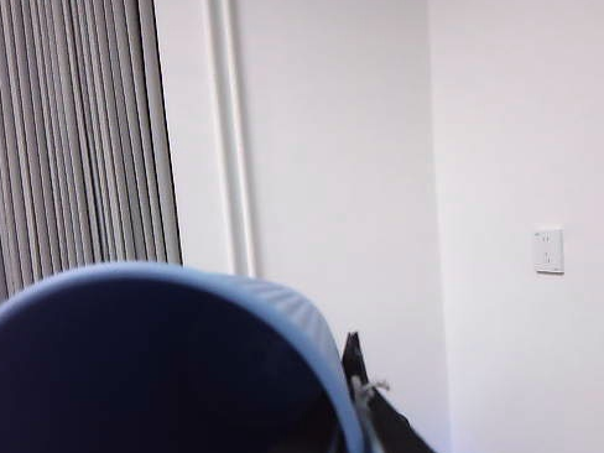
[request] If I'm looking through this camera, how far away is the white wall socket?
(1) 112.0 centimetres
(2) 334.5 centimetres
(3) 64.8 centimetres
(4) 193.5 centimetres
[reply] 1
